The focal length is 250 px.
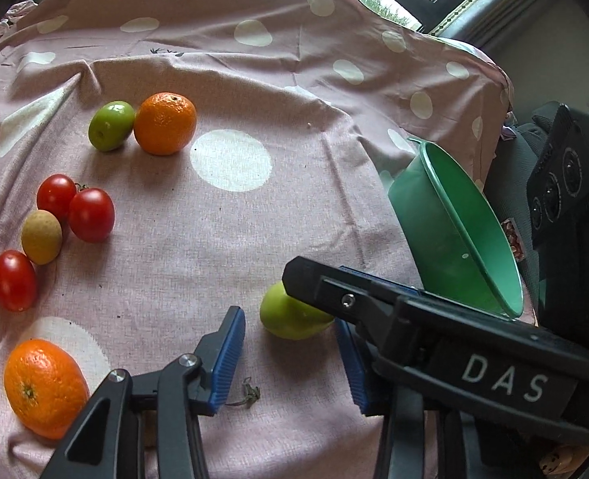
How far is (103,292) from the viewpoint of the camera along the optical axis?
0.322ft

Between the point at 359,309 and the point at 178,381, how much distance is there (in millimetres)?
62

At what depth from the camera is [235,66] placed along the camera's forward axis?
245 millimetres

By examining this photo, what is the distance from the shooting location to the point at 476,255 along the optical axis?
13.5 cm

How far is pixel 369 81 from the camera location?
424 mm

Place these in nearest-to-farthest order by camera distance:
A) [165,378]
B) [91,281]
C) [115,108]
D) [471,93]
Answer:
[165,378] < [91,281] < [115,108] < [471,93]

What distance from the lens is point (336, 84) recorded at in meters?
0.377

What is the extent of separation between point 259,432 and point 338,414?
0.135 feet

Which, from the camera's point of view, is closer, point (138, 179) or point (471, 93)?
point (138, 179)

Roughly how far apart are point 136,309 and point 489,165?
0.836m

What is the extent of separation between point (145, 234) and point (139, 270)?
2.2cm

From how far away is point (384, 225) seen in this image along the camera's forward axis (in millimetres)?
187

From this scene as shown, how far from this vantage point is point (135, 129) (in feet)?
0.426

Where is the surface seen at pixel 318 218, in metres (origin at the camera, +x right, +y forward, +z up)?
(0.018, 0.189, 0.016)

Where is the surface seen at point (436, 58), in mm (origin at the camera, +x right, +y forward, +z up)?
(372, 445, 481)

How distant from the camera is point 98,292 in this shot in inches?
3.81

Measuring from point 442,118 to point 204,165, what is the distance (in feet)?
1.872

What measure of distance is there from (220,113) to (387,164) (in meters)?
0.197

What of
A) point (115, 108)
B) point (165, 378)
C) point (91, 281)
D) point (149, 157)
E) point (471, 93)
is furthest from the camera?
point (471, 93)

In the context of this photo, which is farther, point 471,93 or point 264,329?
point 471,93

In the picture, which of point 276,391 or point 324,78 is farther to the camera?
point 324,78

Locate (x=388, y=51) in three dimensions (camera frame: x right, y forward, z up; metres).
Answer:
(0.214, 0.424, 0.438)

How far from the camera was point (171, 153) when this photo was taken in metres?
0.153
